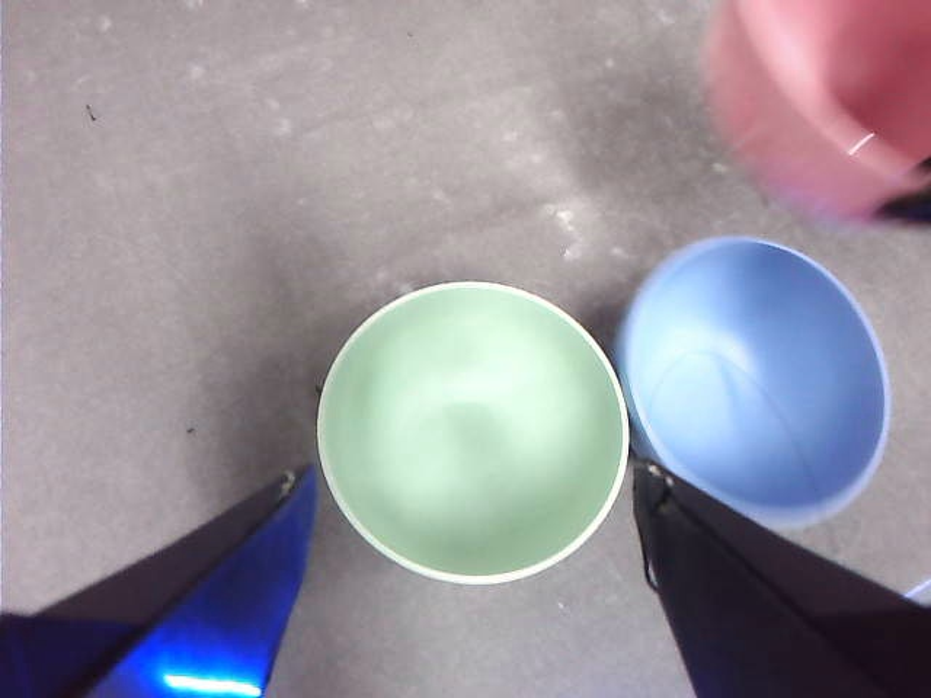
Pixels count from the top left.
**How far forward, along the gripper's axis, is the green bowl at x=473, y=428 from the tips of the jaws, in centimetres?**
24.5 centimetres

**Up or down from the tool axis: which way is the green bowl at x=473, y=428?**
down

